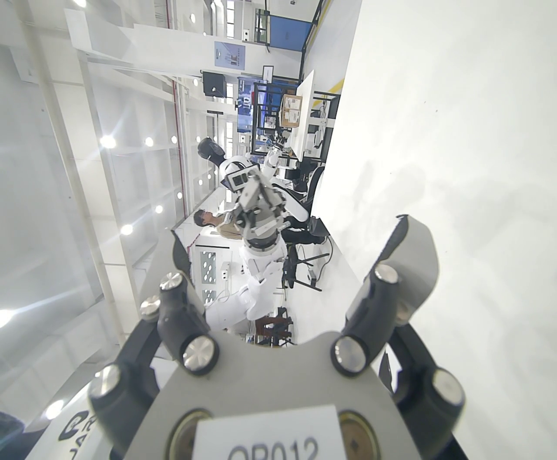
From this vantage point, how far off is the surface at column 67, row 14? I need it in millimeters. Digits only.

3187

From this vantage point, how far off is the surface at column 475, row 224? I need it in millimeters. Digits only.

174

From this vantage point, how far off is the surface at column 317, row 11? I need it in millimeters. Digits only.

3140

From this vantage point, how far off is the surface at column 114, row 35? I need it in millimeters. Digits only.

3716

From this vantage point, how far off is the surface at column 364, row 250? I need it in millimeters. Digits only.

350

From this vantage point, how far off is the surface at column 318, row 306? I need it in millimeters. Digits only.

2642

